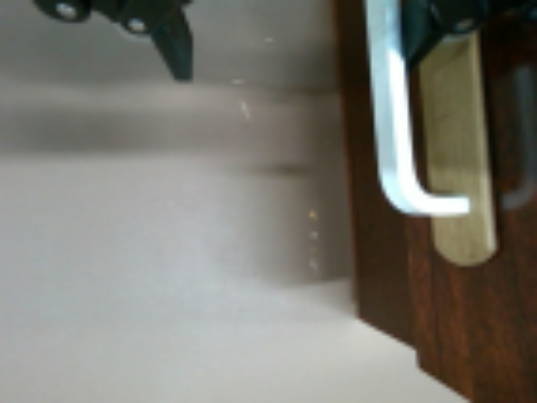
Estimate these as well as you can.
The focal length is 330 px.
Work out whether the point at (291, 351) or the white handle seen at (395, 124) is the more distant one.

The point at (291, 351)

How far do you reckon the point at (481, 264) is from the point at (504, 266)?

9 mm

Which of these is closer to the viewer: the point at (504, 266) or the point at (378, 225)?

The point at (504, 266)

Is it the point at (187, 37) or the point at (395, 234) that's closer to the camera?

The point at (187, 37)

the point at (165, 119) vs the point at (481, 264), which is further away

The point at (165, 119)

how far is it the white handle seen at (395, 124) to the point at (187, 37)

95 mm

